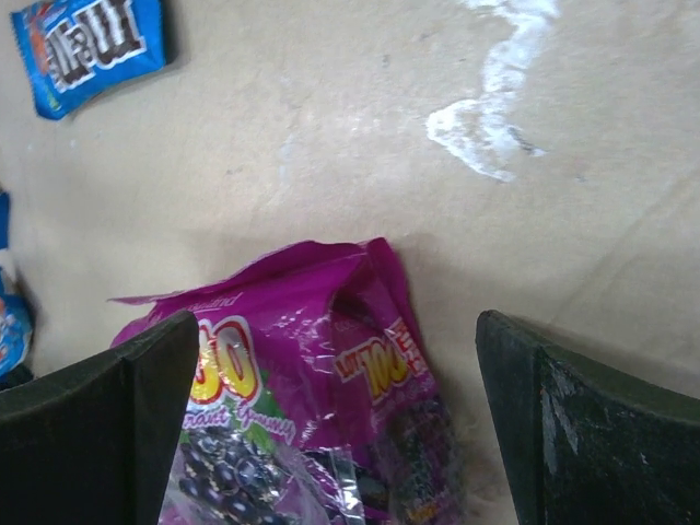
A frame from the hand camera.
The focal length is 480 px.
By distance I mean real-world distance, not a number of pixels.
From the spot at x=415, y=383 to the spot at x=636, y=65 it is 11.0 cm.
Judging by eye, the spot at x=397, y=76 is 15.6 cm from the camera.
The spot at x=234, y=416 sits 15.5 cm from the camera.
